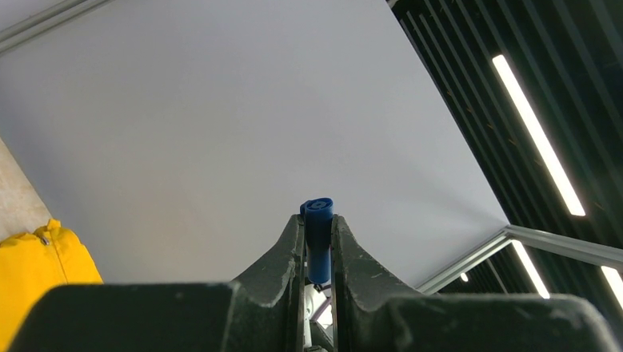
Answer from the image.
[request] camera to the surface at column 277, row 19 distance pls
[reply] About 0.86m
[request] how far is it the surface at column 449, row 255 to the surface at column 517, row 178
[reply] About 2.25m
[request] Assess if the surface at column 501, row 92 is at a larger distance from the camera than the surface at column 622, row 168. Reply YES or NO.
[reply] YES
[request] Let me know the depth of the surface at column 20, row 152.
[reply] About 0.80m
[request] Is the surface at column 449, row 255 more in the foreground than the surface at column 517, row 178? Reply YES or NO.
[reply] YES
